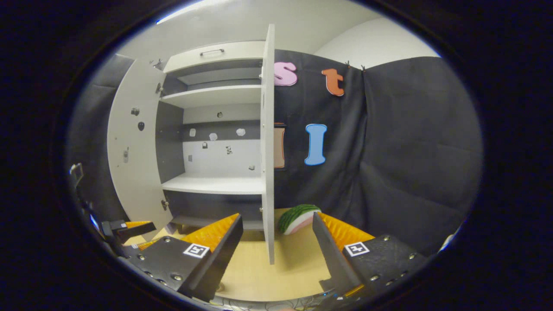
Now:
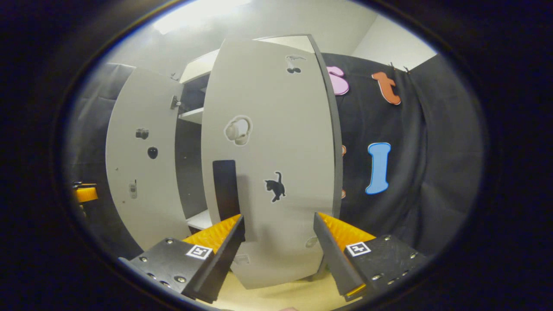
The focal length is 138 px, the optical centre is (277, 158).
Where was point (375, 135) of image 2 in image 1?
[314, 118]
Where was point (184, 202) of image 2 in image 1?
[160, 168]
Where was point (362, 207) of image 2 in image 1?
[303, 175]
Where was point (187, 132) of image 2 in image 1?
[165, 111]
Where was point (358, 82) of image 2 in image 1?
[307, 76]
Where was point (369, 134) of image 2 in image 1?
[309, 117]
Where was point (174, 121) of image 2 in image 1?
[156, 102]
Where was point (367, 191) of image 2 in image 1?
[306, 162]
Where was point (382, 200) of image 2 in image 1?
[321, 172]
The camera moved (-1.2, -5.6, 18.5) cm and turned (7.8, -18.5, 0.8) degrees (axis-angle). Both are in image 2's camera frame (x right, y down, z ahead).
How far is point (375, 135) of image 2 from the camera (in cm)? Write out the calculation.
In image 1: (314, 118)
Lens distortion: too large to triangulate
Depth by eye ≈ 58.3 cm
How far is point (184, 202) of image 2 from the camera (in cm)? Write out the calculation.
In image 1: (160, 168)
Lens distortion: too large to triangulate
Depth by eye ≈ 40.5 cm
